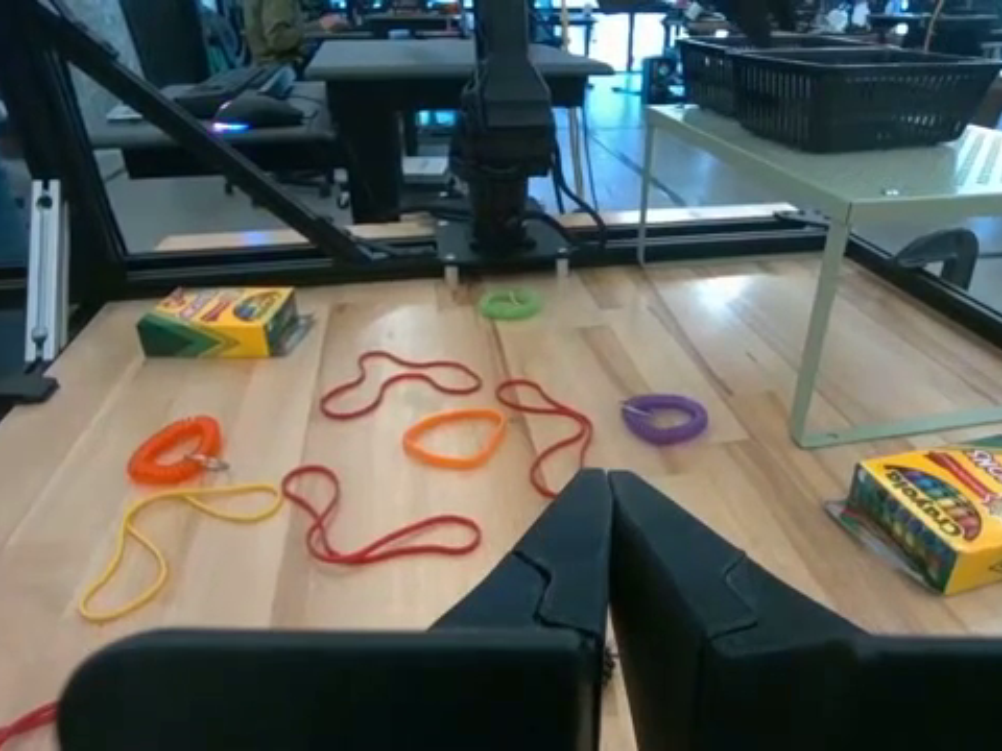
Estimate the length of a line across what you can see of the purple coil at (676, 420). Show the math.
True span: about 5.2 cm
Opposite edges: (625, 420), (706, 420)
Apparent span = 706 - 625 = 81 px
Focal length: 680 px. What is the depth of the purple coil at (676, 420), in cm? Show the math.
Depth = focal length * true span / apparent span = 680 * 5.2 / 81 = 43.7 cm
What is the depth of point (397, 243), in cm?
68.8
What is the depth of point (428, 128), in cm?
105.2
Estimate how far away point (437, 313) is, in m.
0.580
